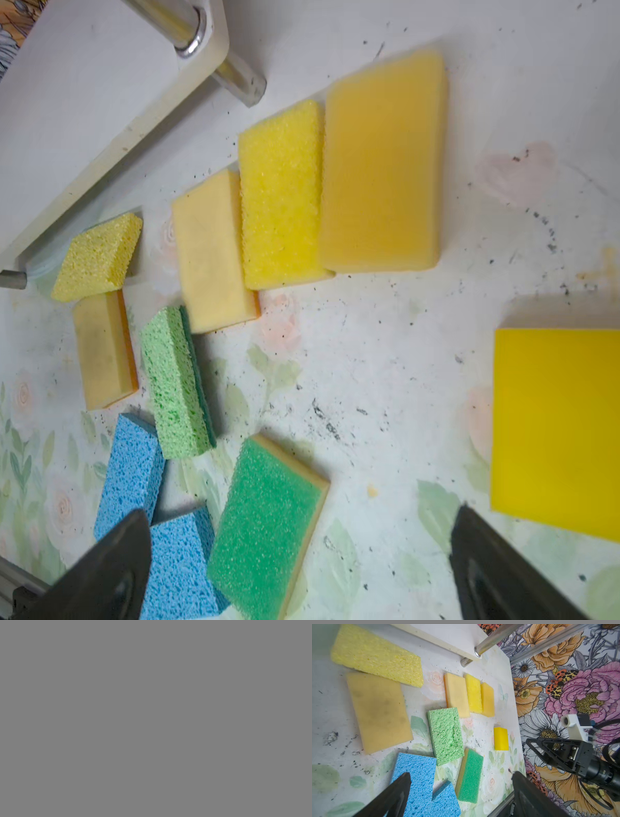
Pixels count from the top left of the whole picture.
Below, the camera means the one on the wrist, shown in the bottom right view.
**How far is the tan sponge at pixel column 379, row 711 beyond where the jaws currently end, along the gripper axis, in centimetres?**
Approx. 9.9 cm.

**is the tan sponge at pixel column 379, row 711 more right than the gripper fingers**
No

